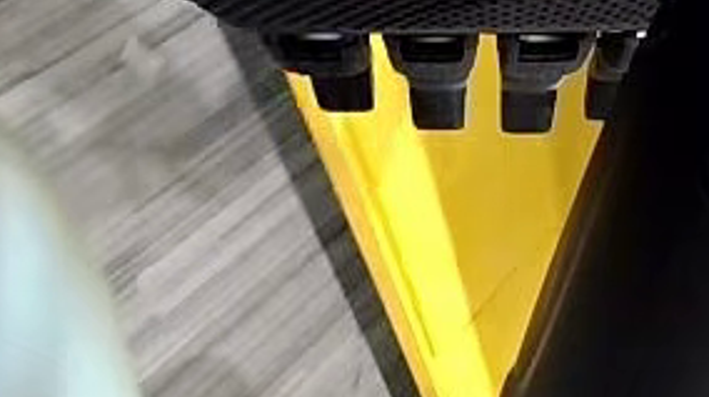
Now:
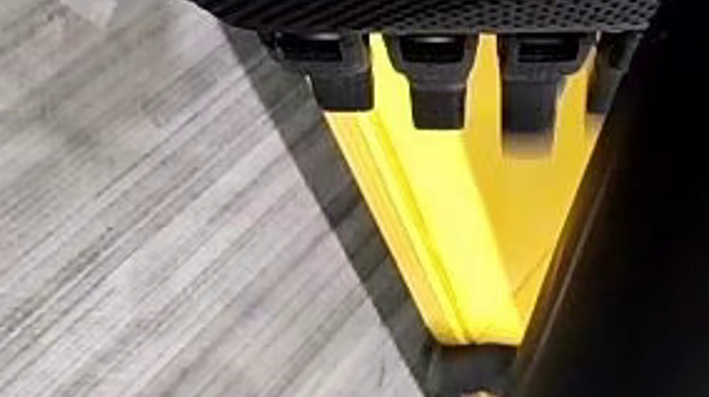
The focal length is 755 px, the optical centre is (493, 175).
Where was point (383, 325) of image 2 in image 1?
[361, 335]
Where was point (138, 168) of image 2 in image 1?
[167, 191]
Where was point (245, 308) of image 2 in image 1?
[245, 312]
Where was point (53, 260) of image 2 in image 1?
[94, 263]
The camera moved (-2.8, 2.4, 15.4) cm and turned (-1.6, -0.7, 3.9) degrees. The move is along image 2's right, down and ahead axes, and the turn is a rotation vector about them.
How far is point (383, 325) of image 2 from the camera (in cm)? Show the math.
Match in image 1: (361, 335)
Lens distortion: small
Corrected for the turn = (361, 335) rotated by (1.6, 0.7, -3.9) degrees = (382, 321)
Disparity in y = 321 - 325 = -4 px, too small to triangulate
Estimated depth ≈ 96.6 cm
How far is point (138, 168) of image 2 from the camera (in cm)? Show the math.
Match in image 1: (167, 191)
Lens distortion: small
Corrected for the turn = (167, 191) rotated by (1.6, 0.7, -3.9) degrees = (179, 192)
Disparity in x = 179 - 138 = 41 px
Pixels from centre = 179 - 493 = -314 px
Depth = (focal length · move right - pixels from centre · move ahead) / disparity = (755 · (-2.8) - (-314) · 15.4) / 41 = (-2114 - (-4835.6)) / 41 = 2721.6 / 41 = 66.4 cm
